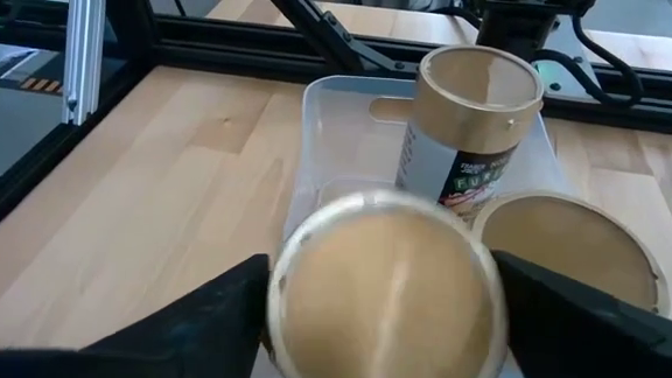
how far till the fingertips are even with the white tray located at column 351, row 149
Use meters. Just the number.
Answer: 0.22
